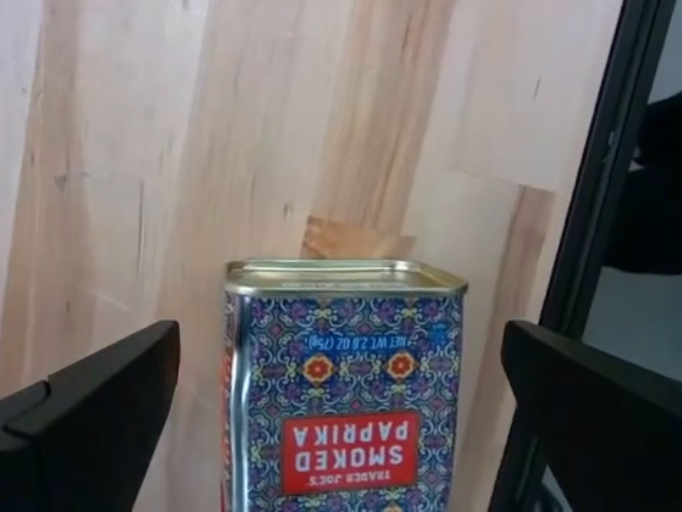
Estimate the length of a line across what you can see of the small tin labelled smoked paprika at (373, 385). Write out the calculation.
Real size ≈ 6.4 cm
Opposite edges: (225, 385), (458, 385)
Size in the image = 458 − 225 = 233 px
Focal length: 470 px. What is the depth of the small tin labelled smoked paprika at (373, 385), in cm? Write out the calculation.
Distance from the camera = focal length × real size / size in the image = 470 × 6.4 / 233 = 12.9 cm
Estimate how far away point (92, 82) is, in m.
0.141
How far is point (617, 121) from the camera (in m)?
0.175
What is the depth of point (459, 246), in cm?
17.0
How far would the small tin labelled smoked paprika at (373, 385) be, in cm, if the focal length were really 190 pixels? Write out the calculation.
Distance from the camera = focal length × real size / size in the image = 190 × 6.4 / 233 = 5.2 cm
